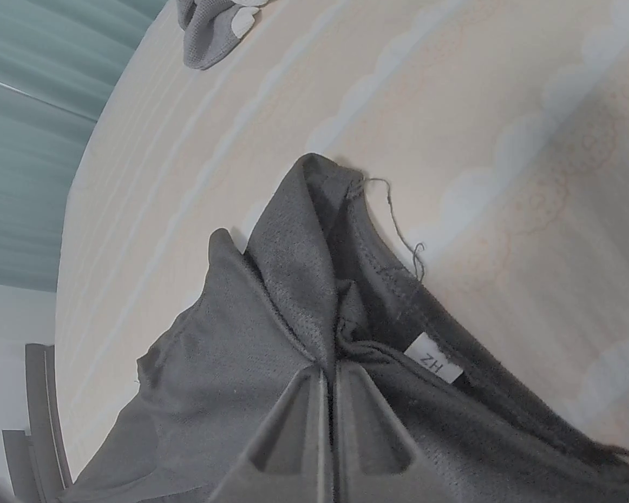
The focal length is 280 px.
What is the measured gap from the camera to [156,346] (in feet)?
0.638

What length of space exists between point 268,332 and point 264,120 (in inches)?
5.15

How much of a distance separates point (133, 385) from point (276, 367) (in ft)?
0.742

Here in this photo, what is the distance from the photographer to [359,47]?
13.1cm

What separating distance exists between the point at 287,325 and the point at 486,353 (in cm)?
7.5

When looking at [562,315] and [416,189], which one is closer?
[562,315]

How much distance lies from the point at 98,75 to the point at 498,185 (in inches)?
64.85

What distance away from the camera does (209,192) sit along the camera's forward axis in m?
0.196

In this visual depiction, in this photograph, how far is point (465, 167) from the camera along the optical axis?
9.4cm

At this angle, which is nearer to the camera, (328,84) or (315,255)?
(315,255)

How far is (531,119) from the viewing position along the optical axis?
0.079 m

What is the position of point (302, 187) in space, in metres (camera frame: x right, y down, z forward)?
(-0.005, -0.027, 0.116)

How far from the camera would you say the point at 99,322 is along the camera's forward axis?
34.6cm

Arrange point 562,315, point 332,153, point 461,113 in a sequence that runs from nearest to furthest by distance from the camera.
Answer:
point 562,315, point 461,113, point 332,153

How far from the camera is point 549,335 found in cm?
7.1

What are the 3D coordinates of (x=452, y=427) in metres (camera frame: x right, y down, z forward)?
(0.043, 0.057, 0.076)

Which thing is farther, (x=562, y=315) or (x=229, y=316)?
(x=229, y=316)

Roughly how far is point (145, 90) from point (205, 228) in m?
0.442

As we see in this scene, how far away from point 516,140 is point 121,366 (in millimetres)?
388

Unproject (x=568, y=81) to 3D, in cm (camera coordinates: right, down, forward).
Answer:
(9.5, -6.1, 6.9)

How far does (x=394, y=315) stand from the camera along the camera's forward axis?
98mm

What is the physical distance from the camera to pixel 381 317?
10.0cm

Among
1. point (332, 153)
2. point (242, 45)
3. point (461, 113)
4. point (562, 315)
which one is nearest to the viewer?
point (562, 315)
